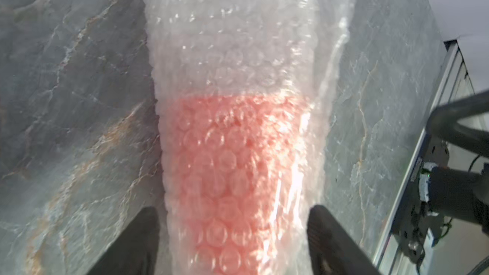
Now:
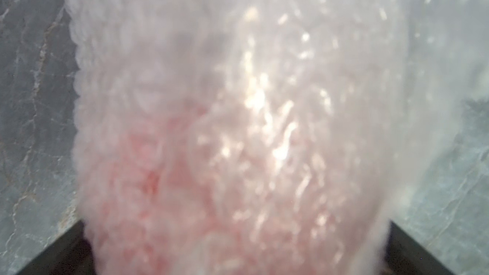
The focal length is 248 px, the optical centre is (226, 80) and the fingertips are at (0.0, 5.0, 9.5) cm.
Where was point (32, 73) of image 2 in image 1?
[65, 49]
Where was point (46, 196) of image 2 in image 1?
[40, 172]
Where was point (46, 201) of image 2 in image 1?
[39, 177]
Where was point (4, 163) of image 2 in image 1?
out of view
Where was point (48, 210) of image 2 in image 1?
[37, 188]
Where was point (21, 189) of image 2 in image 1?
[11, 163]
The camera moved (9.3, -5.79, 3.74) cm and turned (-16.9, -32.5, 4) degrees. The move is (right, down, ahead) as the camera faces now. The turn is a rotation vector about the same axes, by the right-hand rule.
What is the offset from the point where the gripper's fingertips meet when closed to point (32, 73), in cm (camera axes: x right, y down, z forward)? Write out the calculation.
Match in image 1: (65, 49)
Lens distortion: small
With the camera's turn undone = (65, 49) rotated by (16.9, 32.5, -4) degrees = (216, -14)
Disparity in x = 216 - 32 = 184 px
Pixels from centre = 216 - 226 = -10 px
Depth = (focal length * move right - pixels from centre * move ahead) / disparity = (248 * 9.3 - (-10) * 3.74) / 184 = (2306.4 - (-37.4)) / 184 = 2343.8 / 184 = 12.7 cm
Right of the camera = (x - centre x) * depth / focal length = (32 - 226) * 12.7 / 248 = -9.9 cm
Down from the camera = (y - centre y) * depth / focal length = (73 - 80) * 12.7 / 248 = -0.4 cm
Offset = (right, down, depth) - fingertips = (-9.9, -0.4, 12.7) - (0.0, 5.0, 9.5) = (-9.9, -5.4, 3.2) cm
If I closed now, would that point be between the fingertips? no
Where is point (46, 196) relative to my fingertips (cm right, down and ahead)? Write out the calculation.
Match in image 1: (40, 172)
Lens distortion: small
With the camera's turn undone = (40, 172) rotated by (16.9, 32.5, -4) degrees = (215, 89)
Disparity in x = 215 - 46 = 169 px
Pixels from centre = 215 - 226 = -11 px
Depth = (focal length * move right - pixels from centre * move ahead) / disparity = (248 * 9.3 - (-11) * 3.74) / 169 = (2306.4 - (-41.14)) / 169 = 2347.54 / 169 = 13.9 cm
Right of the camera ≈ -10.1 cm
Down from the camera ≈ 6.1 cm
Offset = (right, down, depth) - fingertips = (-10.1, 6.1, 13.9) - (0.0, 5.0, 9.5) = (-10.1, 1.1, 4.4) cm
If I closed now, would that point be between the fingertips? no
